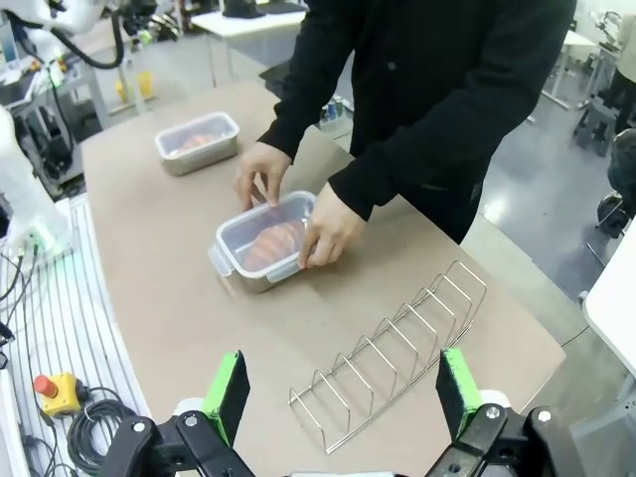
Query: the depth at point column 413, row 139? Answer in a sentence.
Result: It's roughly 50.1 cm from the lens.
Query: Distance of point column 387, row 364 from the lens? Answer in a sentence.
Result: The camera is 49.4 cm from point column 387, row 364.
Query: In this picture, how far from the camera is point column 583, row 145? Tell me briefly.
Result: Close to 257.0 cm.
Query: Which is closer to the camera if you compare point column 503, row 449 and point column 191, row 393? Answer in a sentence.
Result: I'd say point column 503, row 449.
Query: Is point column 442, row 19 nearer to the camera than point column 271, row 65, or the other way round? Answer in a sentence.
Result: That's point column 442, row 19.
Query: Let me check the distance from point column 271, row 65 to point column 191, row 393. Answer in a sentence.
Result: My estimate is 358.5 cm.
